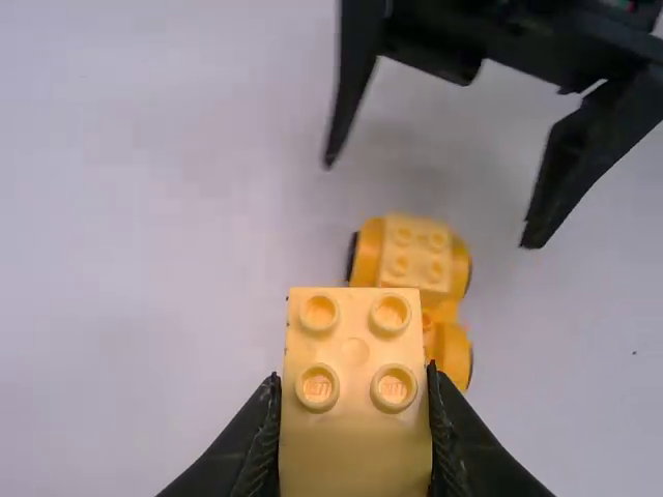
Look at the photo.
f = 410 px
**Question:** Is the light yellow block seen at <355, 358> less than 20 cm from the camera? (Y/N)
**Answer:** Y.

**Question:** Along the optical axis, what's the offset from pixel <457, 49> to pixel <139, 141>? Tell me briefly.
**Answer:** It's 7.0 cm deeper.

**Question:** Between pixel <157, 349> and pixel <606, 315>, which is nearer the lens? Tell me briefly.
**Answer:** Pixel <157, 349>, it seems.

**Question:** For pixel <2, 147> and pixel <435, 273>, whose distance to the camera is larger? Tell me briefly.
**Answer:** That would be pixel <2, 147>.

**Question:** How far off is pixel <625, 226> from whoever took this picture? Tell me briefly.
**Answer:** About 25.7 cm from the camera.

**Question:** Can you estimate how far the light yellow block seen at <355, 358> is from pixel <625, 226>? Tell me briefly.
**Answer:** Around 24.8 cm.

